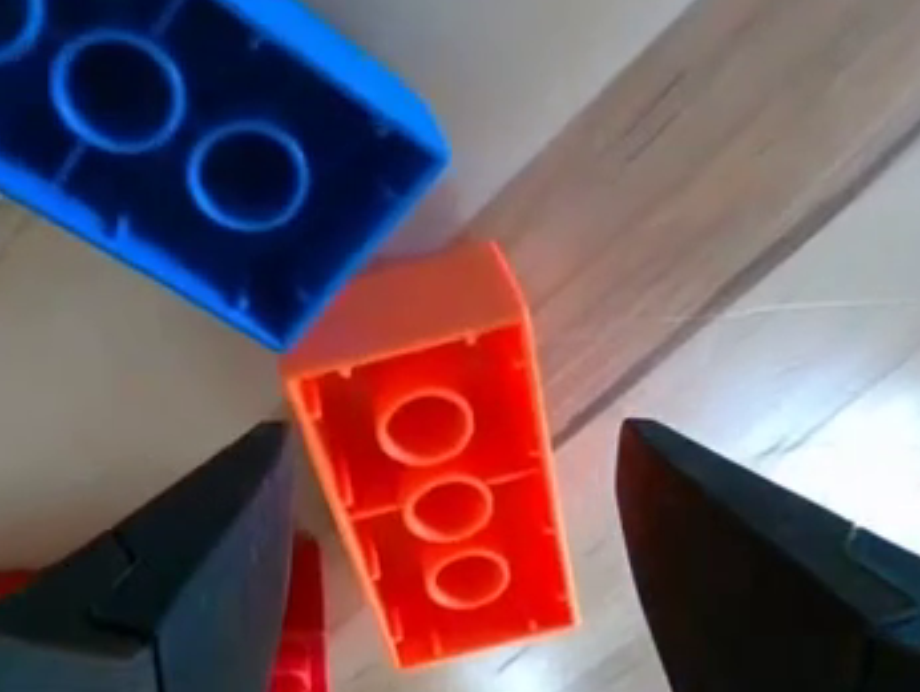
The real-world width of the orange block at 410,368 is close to 3 cm.
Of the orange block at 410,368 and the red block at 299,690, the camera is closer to the orange block.
